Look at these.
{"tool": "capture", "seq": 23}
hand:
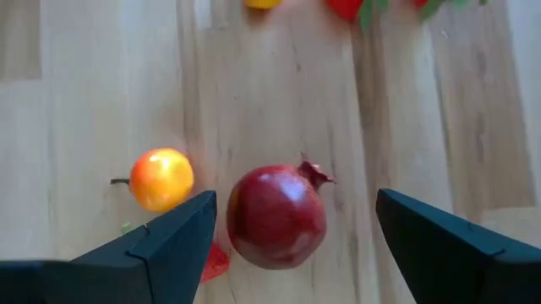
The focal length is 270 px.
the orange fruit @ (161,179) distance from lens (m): 0.132
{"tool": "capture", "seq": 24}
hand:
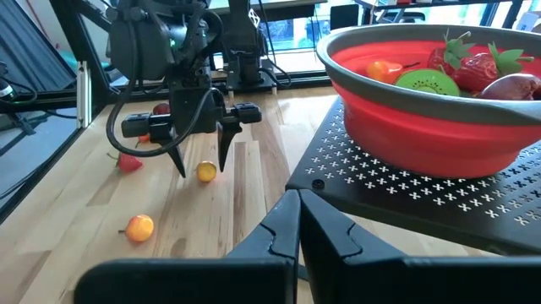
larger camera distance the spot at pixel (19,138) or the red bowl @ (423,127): spot at pixel (19,138)
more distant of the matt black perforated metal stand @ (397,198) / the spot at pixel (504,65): spot at pixel (504,65)
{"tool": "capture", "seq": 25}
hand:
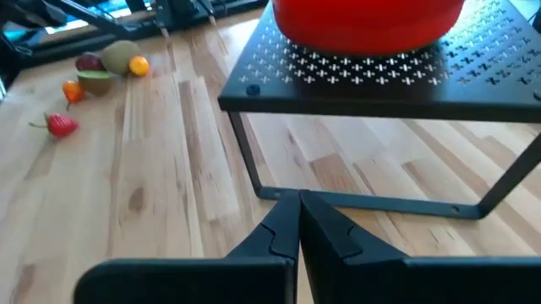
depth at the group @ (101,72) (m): 0.471
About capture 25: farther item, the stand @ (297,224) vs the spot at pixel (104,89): spot at pixel (104,89)
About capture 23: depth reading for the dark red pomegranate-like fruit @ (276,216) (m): 0.108
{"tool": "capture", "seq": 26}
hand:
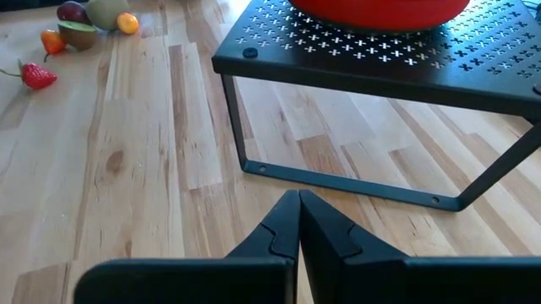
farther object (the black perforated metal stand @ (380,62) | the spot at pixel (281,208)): black perforated metal stand @ (380,62)
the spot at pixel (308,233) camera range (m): 0.084
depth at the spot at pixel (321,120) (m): 0.330
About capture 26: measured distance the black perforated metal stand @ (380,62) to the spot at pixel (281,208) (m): 0.129
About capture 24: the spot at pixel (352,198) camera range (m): 0.200
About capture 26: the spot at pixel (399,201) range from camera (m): 0.260
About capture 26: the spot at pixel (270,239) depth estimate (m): 0.065
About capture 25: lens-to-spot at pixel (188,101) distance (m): 0.423
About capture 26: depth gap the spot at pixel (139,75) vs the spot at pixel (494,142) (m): 0.086
